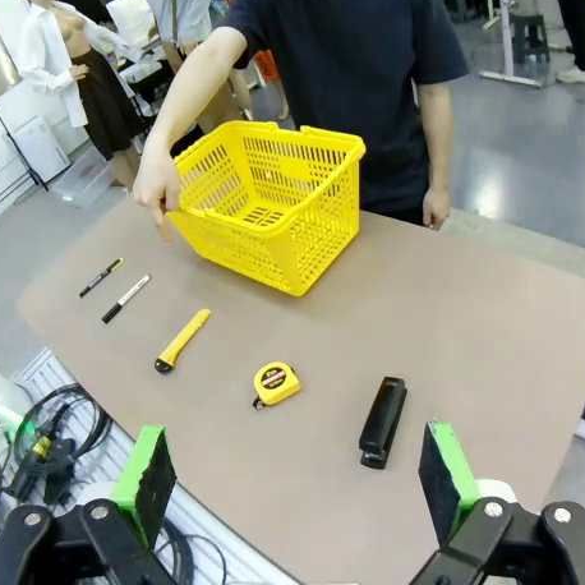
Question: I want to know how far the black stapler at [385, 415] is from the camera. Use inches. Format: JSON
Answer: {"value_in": 22.1}

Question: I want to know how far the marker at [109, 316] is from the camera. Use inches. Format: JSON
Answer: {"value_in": 35.1}

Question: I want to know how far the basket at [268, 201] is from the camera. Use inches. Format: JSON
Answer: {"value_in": 38.8}

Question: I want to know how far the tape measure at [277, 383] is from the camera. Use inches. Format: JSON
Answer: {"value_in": 26.2}

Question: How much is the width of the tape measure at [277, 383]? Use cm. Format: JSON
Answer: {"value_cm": 5.9}

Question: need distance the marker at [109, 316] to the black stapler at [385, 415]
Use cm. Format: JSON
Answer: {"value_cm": 59.7}

